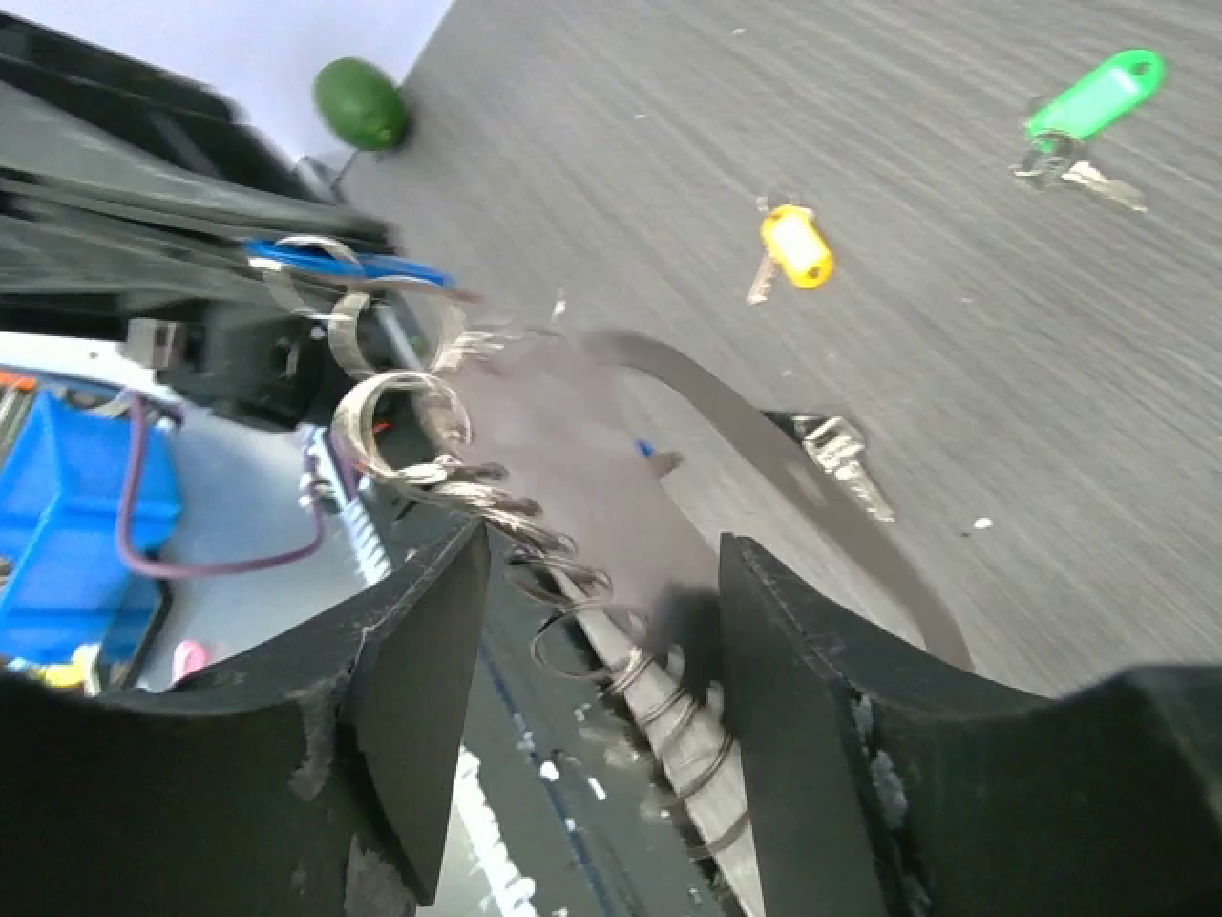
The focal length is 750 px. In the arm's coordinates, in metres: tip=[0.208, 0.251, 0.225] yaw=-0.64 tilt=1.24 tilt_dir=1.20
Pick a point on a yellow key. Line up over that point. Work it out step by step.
Yellow key: pixel (791, 237)
Spot straight below the gripper: (599, 547)
Error right in the picture ~ -0.036 m (measured in the arm's xy plane; from this camera angle, the point appears right of the landing spot)
Error up in the picture ~ 0.182 m
Picture right, in the arm's axes = (cos(yaw), sin(yaw)) = (cos(-0.64), sin(-0.64)) = (0.802, -0.597)
Picture up, in the arm's axes = (-sin(yaw), cos(yaw)) = (0.597, 0.802)
Move = error right * picture right + error up * picture up = -0.036 * (0.802, -0.597) + 0.182 * (0.597, 0.802) = (0.080, 0.167) m
Goal = tip + move = (0.208, 0.251) + (0.080, 0.167) = (0.288, 0.418) m
Distance to move = sqrt(0.080**2 + 0.167**2) = 0.185 m
Lined up before the move (within 0.02 m)? 0.185 >= 0.02, so no
